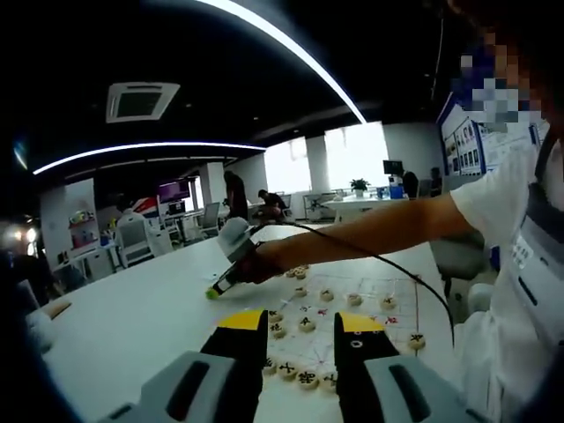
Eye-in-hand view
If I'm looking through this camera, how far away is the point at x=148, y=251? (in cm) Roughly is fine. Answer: 188 centimeters
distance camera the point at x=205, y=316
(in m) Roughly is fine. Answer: 0.32 meters
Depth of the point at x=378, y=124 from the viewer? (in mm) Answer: 3893 millimeters
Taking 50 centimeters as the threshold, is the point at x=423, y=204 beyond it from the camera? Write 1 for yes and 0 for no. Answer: 0
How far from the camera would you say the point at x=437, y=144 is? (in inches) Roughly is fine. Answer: 127 inches
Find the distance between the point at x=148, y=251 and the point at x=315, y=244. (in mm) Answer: 2544 millimeters
